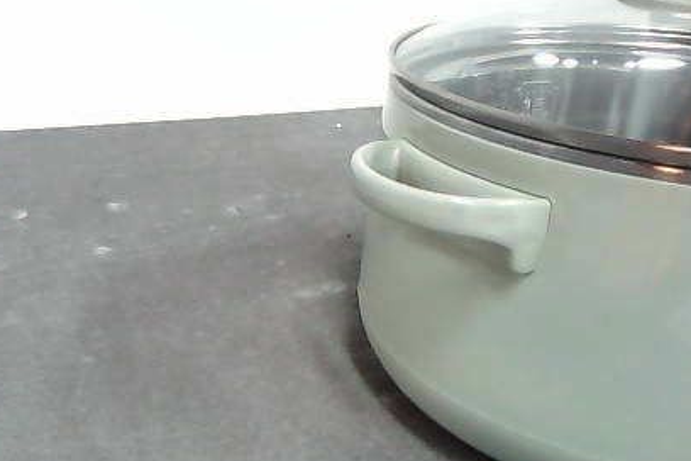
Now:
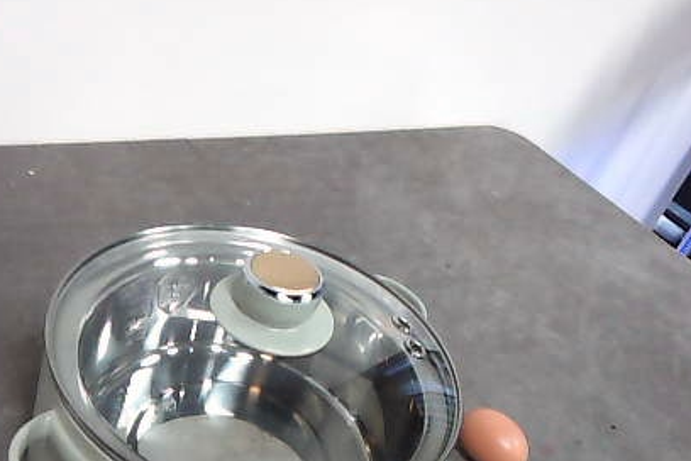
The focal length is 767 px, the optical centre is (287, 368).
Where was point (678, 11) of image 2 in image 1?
out of view
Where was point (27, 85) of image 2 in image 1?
[335, 41]
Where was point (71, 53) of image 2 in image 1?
[379, 1]
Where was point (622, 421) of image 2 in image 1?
out of view
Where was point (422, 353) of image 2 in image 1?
out of view
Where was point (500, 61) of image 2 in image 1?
out of view
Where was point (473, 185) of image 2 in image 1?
out of view
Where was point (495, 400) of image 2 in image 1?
out of view
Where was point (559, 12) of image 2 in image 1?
out of view
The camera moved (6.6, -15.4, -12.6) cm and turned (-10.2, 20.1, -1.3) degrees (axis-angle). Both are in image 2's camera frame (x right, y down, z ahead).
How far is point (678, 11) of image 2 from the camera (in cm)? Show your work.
Match in image 1: out of view, so can't triangulate
Estimated depth: about 119.7 cm
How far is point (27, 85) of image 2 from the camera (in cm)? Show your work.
Match in image 1: (335, 41)
Lens distortion: small
Corrected for the turn = (335, 41) rotated by (10.2, -20.1, 1.3) degrees = (60, -157)
Parallax in y = -157 - 85 = -242 px
Pixels from centre = -157 - 368 = -525 px
Depth = (focal length * move down - pixels from centre * move ahead) / parallax = (767 * (-15.4) - (-525) * (-12.6)) / (-242) = (-11811.8 - 6615) / (-242) = -18426.8 / (-242) = 76.1 cm
